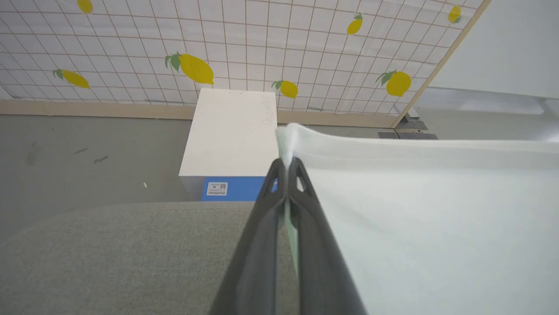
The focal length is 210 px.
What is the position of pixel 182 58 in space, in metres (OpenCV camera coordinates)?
(-0.247, -0.236, 0.555)

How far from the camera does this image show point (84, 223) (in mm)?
204

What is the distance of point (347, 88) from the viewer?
66.0 cm

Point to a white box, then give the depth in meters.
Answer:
(231, 131), 0.557 meters

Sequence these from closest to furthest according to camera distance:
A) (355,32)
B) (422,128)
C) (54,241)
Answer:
1. (54,241)
2. (355,32)
3. (422,128)

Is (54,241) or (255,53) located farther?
(255,53)

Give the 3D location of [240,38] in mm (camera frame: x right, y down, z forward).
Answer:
(-90, -271, 522)

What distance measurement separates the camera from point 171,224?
211 millimetres

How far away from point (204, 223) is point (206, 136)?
0.358 m

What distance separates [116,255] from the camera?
0.612 feet

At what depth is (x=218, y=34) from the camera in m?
0.512

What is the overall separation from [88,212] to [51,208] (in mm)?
514

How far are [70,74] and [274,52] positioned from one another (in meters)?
0.563

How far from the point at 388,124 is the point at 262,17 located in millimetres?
590

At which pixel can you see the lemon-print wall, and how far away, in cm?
(131,47), 52.2 cm

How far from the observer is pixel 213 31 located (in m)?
0.505

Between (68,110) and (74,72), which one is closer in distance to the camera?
(74,72)

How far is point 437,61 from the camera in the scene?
595 mm

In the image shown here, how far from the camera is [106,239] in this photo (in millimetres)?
195
